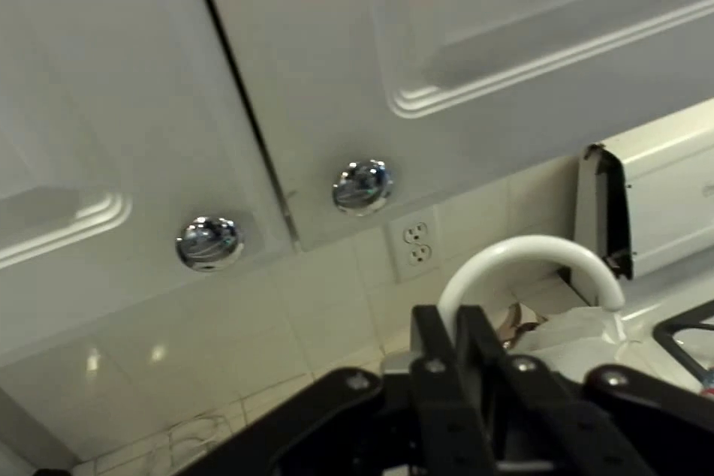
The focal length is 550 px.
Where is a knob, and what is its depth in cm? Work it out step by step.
Position in the image: (362, 188)
Edges: (332, 188), (392, 188)
Apparent size = 392 - 332 = 60 px
Actual size: about 3.0 cm
Distance = focal length * actual size / apparent size = 550 * 3.0 / 60 = 27.5 cm
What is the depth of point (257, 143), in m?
0.255
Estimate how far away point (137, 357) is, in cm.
70.9
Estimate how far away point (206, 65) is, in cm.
22.1
